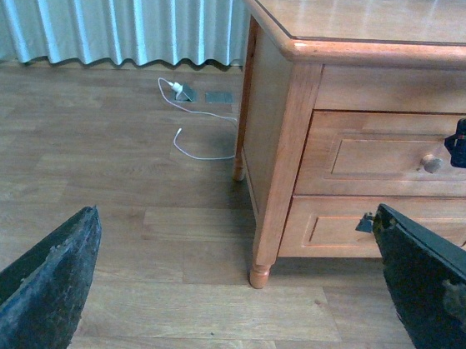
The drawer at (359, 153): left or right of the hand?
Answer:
Right.
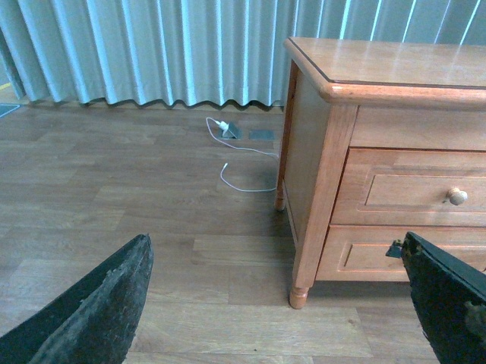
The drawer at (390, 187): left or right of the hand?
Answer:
Right.
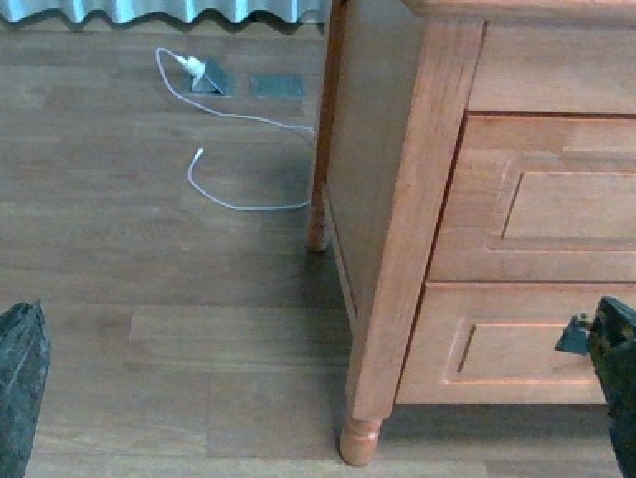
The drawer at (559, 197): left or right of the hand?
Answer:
Right.
